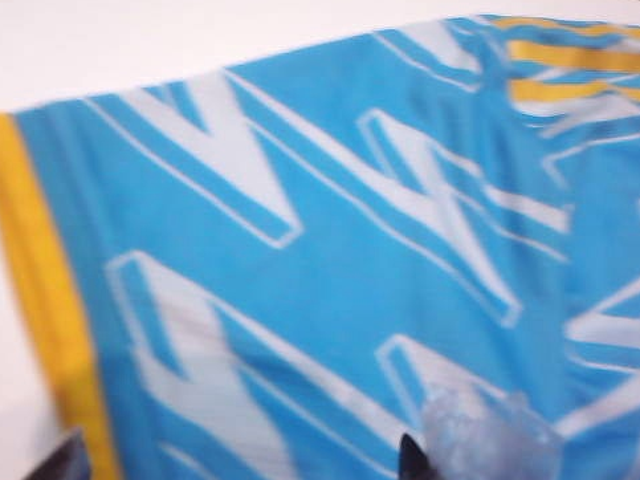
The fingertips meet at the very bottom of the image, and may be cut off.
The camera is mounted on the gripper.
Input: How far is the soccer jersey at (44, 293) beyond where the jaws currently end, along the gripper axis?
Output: 84mm ahead.
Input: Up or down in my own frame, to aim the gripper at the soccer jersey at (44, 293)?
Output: Go down.
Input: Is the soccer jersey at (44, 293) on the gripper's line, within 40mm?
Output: no
